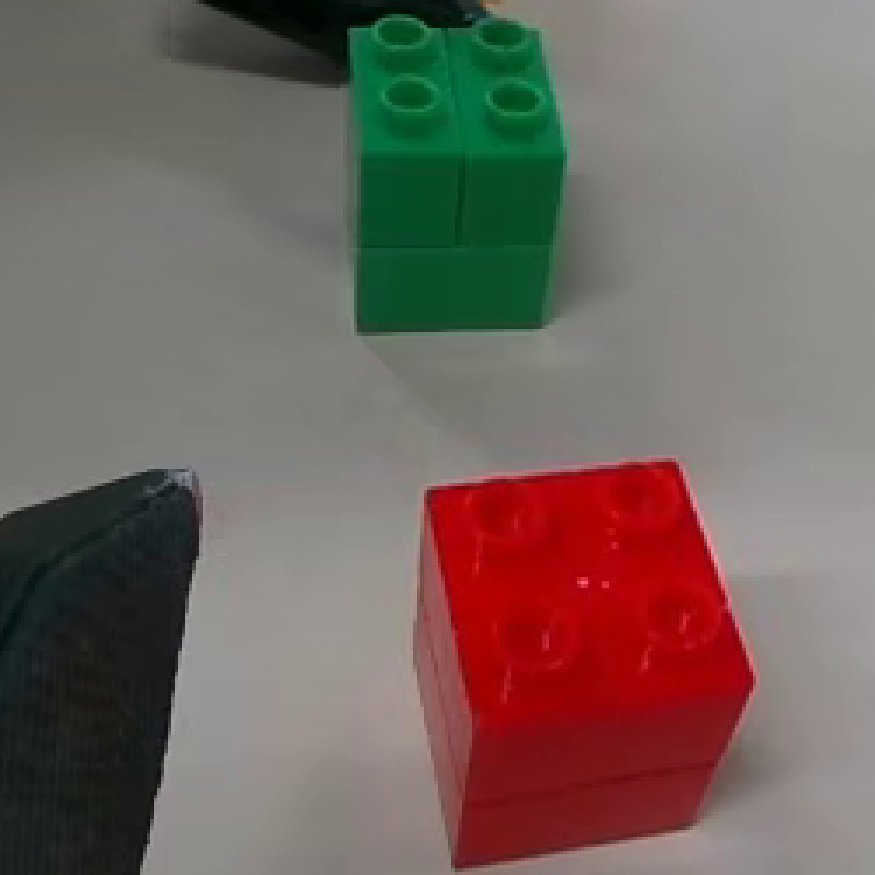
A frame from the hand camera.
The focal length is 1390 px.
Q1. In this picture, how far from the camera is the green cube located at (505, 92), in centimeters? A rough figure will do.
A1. 21 centimeters

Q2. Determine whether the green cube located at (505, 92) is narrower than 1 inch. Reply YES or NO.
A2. YES

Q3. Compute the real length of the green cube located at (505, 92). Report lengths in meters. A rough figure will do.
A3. 0.04 meters

